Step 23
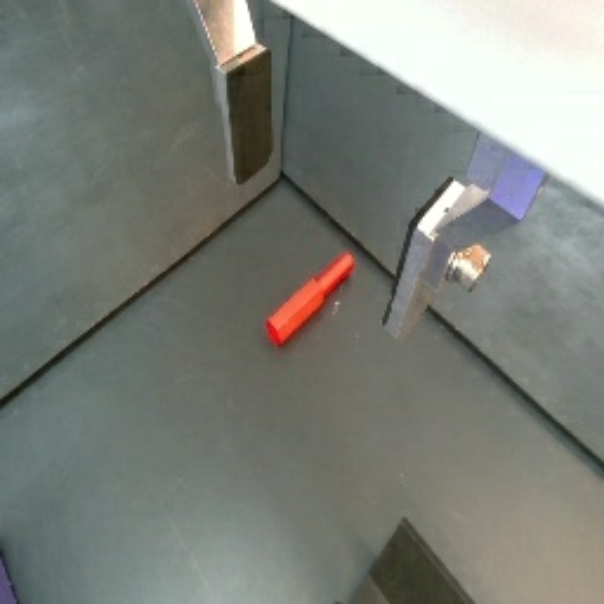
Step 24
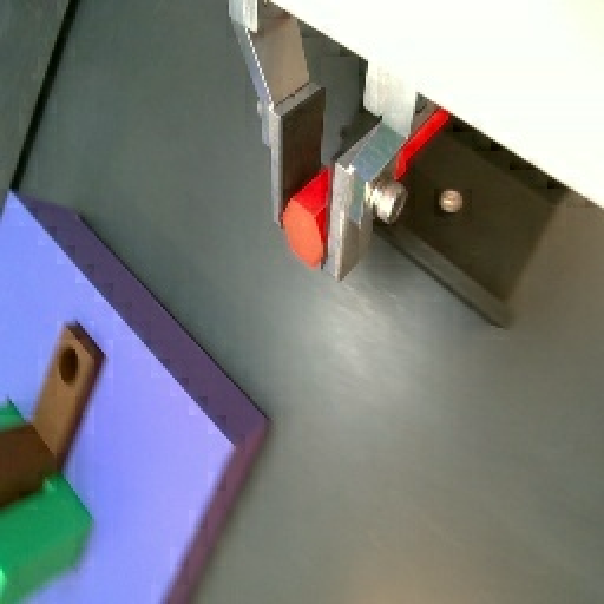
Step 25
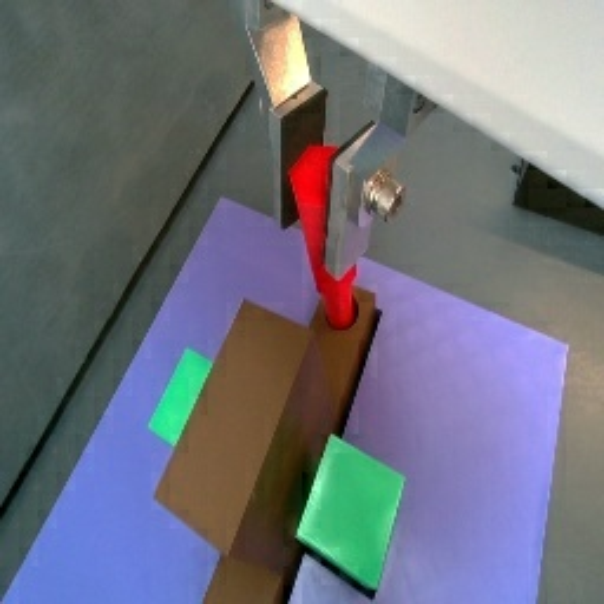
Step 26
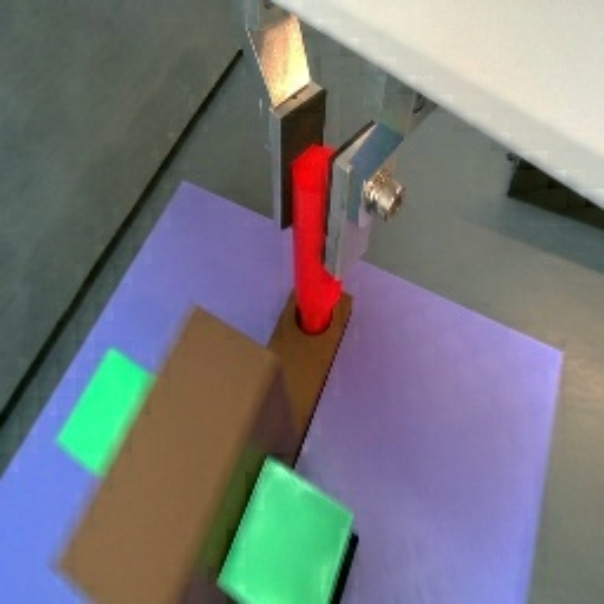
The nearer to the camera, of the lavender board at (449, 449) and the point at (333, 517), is the point at (333, 517).
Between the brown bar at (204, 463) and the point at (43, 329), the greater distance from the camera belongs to the point at (43, 329).
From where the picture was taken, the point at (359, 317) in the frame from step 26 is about nineteen centimetres away.
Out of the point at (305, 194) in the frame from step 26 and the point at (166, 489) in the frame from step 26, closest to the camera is the point at (166, 489) in the frame from step 26.
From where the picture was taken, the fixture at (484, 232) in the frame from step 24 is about twenty-one centimetres away.
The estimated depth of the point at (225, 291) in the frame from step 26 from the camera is twenty-one centimetres.
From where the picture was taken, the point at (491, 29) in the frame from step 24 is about six centimetres away.
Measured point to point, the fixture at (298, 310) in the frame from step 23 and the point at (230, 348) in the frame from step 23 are seven centimetres apart.
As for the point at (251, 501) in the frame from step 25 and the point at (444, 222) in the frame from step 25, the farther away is the point at (444, 222) in the frame from step 25.
